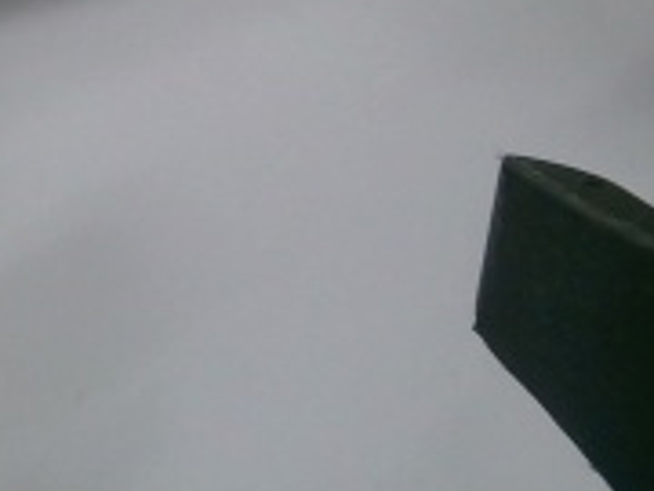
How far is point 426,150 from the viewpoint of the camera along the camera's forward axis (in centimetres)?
28.7

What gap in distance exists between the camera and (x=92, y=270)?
202 mm

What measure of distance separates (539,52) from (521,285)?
263 mm

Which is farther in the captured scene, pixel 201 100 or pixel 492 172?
pixel 492 172

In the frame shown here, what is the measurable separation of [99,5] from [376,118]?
103mm

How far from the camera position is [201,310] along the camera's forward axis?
0.21 m

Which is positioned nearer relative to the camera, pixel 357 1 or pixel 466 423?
pixel 466 423

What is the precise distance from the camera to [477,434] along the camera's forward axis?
0.774ft

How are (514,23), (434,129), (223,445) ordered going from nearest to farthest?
(223,445) < (434,129) < (514,23)

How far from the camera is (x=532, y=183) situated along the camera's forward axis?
0.349ft

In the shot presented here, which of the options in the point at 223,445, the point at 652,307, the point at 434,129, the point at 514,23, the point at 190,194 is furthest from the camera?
the point at 514,23

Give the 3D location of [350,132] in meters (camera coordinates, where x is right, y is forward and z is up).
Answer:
(0.007, 0.274, 0.038)

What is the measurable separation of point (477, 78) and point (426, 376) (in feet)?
0.45

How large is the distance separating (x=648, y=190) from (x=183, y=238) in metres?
0.20

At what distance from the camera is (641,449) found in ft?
0.30

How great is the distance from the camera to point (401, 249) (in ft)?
0.85

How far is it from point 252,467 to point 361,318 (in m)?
0.06

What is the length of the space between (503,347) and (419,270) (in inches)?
5.61

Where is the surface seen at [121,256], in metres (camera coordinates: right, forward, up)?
(-0.056, 0.208, -0.003)

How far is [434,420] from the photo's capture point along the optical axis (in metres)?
0.23

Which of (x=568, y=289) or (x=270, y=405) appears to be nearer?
(x=568, y=289)

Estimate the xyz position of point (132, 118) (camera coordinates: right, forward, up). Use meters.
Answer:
(-0.059, 0.233, 0.039)

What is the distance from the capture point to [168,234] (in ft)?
0.72
